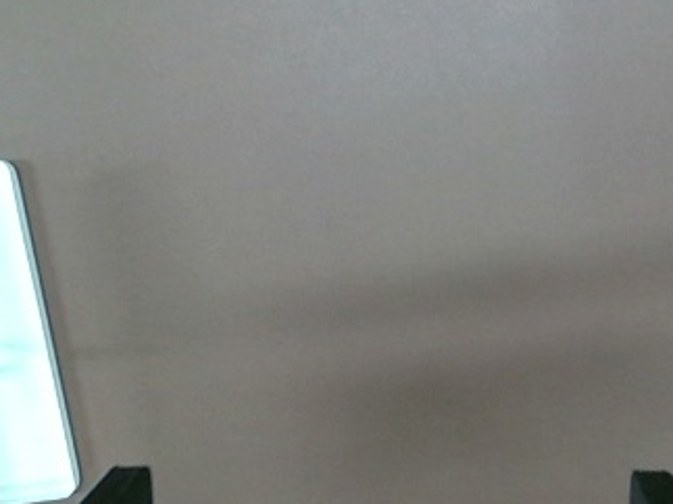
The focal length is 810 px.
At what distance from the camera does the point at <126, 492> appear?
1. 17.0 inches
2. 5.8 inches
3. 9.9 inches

2.

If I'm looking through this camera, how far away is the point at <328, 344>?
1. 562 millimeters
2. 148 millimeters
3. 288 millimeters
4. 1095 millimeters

1.

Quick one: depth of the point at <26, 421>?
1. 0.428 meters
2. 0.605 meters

2.

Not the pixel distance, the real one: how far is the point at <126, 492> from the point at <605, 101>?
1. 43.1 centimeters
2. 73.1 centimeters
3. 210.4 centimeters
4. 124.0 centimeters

1.

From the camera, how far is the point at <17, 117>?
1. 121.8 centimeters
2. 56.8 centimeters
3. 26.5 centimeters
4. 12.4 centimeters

2.

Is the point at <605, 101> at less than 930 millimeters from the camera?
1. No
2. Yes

2.

